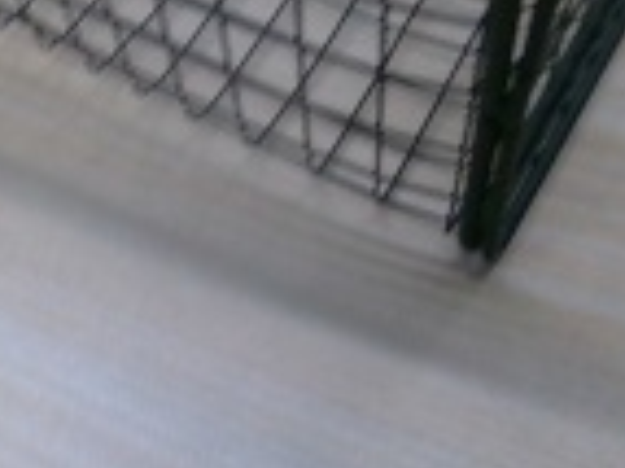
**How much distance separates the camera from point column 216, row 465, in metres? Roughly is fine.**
0.14 m.

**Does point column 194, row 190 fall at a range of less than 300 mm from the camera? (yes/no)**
Yes.

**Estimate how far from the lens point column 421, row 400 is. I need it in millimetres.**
150 mm.

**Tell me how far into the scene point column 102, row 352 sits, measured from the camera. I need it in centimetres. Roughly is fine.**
16 cm.

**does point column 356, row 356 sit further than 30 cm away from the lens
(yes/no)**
No.

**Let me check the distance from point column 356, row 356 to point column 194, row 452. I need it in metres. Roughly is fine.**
0.03 m.

